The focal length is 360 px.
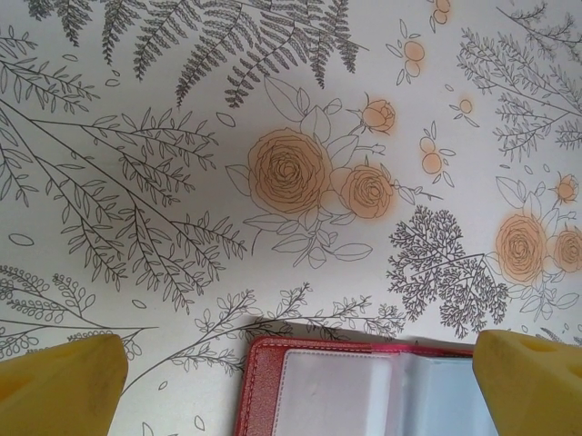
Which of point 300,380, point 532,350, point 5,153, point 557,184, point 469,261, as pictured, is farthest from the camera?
point 557,184

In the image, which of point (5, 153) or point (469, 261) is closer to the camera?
point (5, 153)

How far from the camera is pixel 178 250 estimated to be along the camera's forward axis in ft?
0.476

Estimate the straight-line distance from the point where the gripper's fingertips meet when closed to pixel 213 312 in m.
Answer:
0.065

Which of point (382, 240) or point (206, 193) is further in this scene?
point (382, 240)

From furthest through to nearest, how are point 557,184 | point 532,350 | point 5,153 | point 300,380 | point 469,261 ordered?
point 557,184 > point 469,261 > point 300,380 > point 5,153 > point 532,350

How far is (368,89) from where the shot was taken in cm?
17.9

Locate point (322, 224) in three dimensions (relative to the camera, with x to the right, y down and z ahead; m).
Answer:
(0.013, 0.003, 0.166)

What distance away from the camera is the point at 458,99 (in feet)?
0.648

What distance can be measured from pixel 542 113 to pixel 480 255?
103 mm

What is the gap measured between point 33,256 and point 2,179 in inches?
1.18

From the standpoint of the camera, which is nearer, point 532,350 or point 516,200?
point 532,350

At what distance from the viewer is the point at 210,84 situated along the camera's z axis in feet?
0.502

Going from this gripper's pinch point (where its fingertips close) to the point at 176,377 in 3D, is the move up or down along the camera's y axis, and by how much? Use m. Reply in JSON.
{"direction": "down", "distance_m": 0.030}

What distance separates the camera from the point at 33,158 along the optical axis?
13.0 centimetres

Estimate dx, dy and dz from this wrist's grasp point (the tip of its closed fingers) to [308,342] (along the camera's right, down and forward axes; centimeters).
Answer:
(0.5, 2.0, 6.1)

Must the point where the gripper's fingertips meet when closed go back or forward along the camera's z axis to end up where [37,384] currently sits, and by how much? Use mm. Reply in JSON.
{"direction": "back", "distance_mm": 28}

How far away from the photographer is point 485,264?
0.196 meters

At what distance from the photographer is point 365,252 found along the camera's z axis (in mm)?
172

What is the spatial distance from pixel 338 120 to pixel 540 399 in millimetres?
135

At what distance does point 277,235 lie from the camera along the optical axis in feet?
0.521

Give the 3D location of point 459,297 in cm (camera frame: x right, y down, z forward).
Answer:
(8.9, 4.2, 18.9)

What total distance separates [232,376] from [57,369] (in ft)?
0.289

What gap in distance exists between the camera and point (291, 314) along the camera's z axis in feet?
0.521

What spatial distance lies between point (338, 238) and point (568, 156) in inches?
6.74

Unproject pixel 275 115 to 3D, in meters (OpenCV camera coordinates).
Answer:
(-0.008, -0.047, 0.162)

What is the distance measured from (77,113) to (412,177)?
154 millimetres
